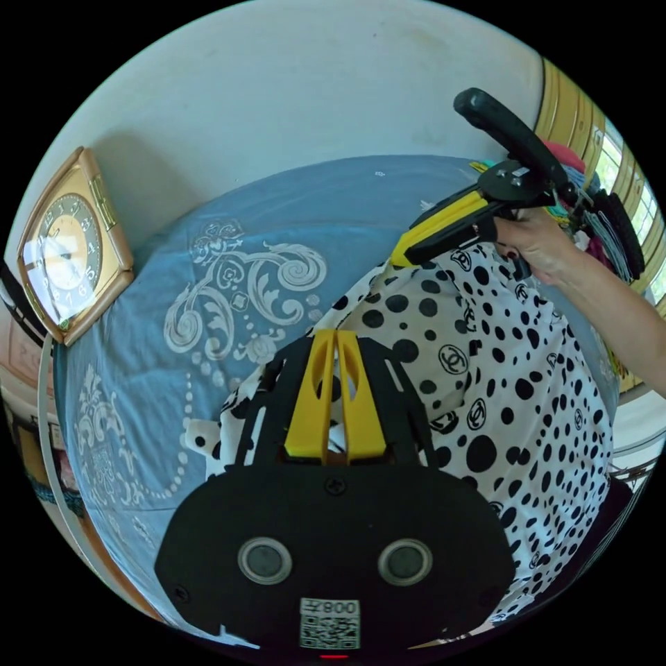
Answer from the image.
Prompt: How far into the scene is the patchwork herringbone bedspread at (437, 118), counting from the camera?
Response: Patchwork herringbone bedspread not visible.

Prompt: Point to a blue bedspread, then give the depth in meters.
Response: (361, 208), 0.356 meters

